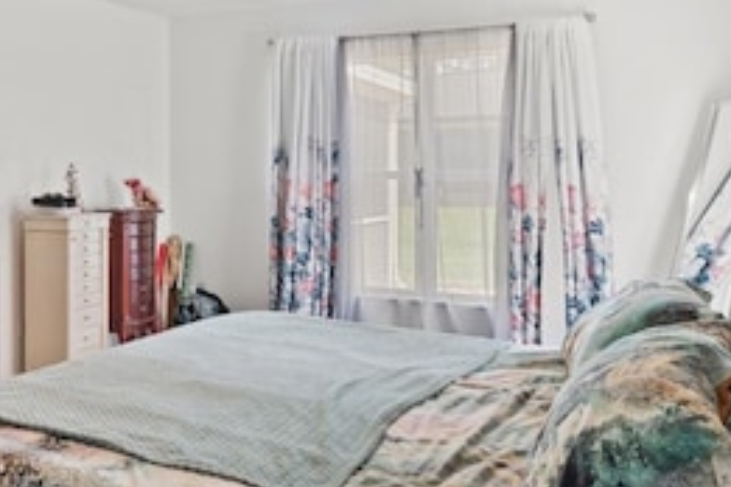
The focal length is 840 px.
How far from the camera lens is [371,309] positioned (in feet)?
19.6

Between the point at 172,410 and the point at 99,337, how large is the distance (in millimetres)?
3165

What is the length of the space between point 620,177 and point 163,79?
3265 millimetres

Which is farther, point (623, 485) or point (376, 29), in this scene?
point (376, 29)

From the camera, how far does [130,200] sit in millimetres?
5993

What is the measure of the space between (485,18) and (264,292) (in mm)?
2458

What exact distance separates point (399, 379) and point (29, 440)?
1.21 meters

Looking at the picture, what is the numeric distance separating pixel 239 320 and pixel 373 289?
2330 mm

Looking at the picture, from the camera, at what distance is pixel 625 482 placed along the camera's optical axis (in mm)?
1681

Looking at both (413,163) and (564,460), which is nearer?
(564,460)

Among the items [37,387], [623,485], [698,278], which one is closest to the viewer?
[623,485]

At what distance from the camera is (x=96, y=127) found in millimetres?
5663

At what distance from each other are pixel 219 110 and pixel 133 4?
1.04 meters

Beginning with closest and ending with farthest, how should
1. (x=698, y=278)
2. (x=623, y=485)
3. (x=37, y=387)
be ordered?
(x=623, y=485)
(x=37, y=387)
(x=698, y=278)

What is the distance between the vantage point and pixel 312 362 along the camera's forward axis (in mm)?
3029

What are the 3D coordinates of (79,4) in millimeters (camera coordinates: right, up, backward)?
(-1952, 1644, -5400)

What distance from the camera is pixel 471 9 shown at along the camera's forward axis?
5606 mm

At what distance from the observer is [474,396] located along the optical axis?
2.76 meters

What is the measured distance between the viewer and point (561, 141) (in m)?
5.40

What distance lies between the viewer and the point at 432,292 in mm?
5807

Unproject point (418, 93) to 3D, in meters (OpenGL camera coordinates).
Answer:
(0.32, 1.00, -5.72)

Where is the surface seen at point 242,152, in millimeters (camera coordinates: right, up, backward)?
(-938, 687, -6258)

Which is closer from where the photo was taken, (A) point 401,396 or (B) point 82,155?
(A) point 401,396
